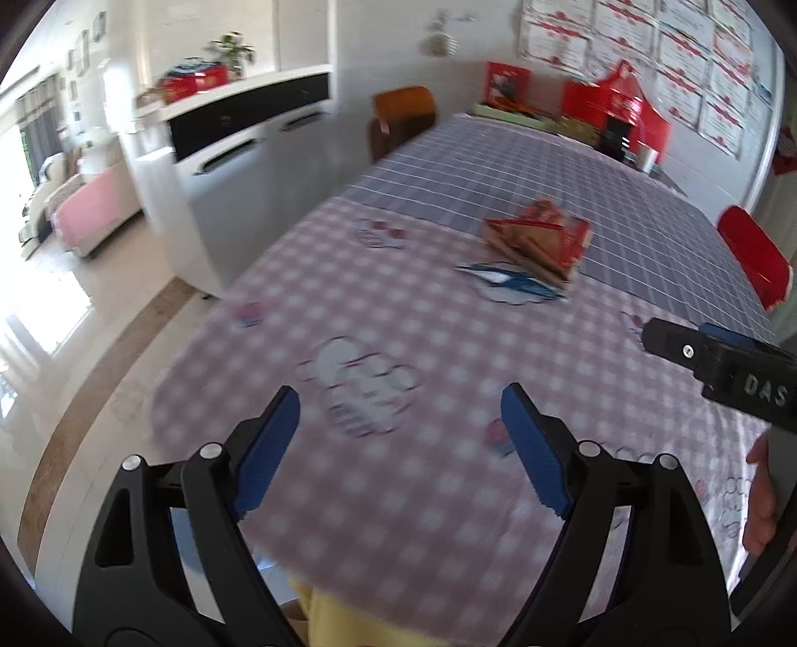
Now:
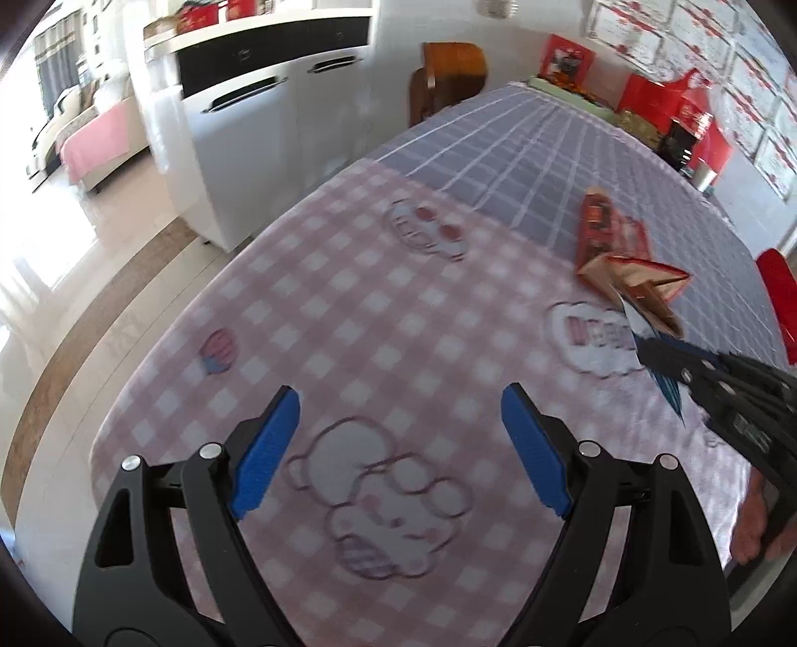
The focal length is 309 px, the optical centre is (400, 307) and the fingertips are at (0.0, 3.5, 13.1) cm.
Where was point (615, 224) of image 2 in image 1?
[552, 218]
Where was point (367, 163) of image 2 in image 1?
[337, 200]
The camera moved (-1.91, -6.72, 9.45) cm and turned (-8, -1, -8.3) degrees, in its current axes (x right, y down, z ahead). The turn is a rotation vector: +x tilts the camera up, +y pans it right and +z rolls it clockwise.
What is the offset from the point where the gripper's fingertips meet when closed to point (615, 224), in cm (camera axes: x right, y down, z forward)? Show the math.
Match in image 1: (552, 218)
Lens distortion: too large to triangulate
Estimated depth ≈ 23.4 cm
Right of the camera ≈ 20.5 cm
Down from the camera ≈ -7.9 cm
Offset = (right, down, depth) - fingertips = (20.5, -7.9, 23.4) - (0.0, 3.5, 13.1) = (20.5, -11.4, 10.3) cm
Between the fingers? no
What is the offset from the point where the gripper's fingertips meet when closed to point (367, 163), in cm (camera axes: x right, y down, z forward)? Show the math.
Match in image 1: (337, 200)
Lens distortion: too large to triangulate
Estimated depth ≈ 25.8 cm
Right of the camera ≈ -3.0 cm
Down from the camera ≈ -13.0 cm
Offset = (right, down, depth) - fingertips = (-3.0, -13.0, 25.8) - (0.0, 3.5, 13.1) = (-3.0, -16.5, 12.7) cm
Between the fingers? no
